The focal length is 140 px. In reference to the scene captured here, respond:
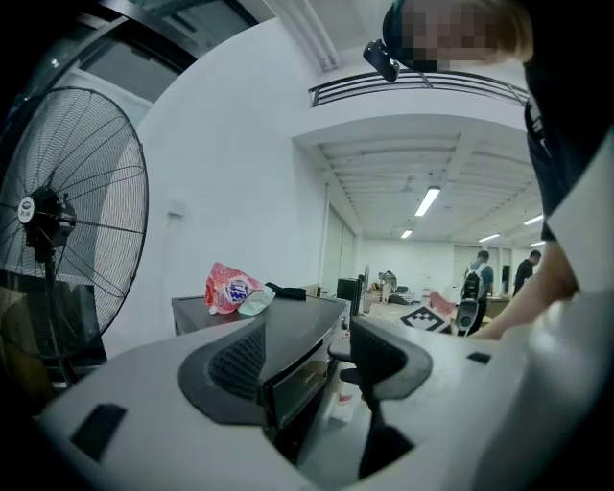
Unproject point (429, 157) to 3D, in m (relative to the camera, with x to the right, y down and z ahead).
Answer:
(1.773, -1.308, 1.568)

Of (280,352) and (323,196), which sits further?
(323,196)

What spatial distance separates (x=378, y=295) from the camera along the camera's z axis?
178.96 inches

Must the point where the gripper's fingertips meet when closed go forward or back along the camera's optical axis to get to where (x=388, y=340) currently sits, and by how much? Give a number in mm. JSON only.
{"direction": "back", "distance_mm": 42}

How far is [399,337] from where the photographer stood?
2.69 inches

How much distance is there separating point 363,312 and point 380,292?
3.987 ft

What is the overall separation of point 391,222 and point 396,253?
1.169 meters

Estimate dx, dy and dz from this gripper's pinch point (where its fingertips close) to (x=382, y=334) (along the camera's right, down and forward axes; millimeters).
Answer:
(38, 2, -33)

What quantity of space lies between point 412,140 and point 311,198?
63.42 inches

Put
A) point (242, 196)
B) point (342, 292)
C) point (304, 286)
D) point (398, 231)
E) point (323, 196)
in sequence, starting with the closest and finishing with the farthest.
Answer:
point (242, 196) < point (304, 286) < point (323, 196) < point (342, 292) < point (398, 231)

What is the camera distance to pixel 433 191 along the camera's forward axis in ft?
5.975

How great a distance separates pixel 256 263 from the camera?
1192mm

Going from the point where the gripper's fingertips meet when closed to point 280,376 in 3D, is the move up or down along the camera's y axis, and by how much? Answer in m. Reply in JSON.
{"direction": "down", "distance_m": 0.175}

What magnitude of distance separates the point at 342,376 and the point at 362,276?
3930 millimetres

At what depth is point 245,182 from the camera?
40.15 inches

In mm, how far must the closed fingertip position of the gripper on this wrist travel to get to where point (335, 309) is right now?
562

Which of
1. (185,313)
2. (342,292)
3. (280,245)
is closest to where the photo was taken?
(185,313)

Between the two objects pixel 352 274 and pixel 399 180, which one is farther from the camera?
pixel 352 274

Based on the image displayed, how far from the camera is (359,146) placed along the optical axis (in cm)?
176.7

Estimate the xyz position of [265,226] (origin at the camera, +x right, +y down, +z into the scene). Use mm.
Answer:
(-393, -176, 1265)

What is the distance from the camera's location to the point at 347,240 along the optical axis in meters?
4.747

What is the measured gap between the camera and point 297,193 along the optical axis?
170.6cm

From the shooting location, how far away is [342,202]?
3410 millimetres

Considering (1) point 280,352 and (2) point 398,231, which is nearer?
(1) point 280,352

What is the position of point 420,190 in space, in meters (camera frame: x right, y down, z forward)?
(2.263, -1.137, 2.403)

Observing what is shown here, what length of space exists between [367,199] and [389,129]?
2278 mm

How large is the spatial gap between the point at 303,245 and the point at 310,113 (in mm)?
1707
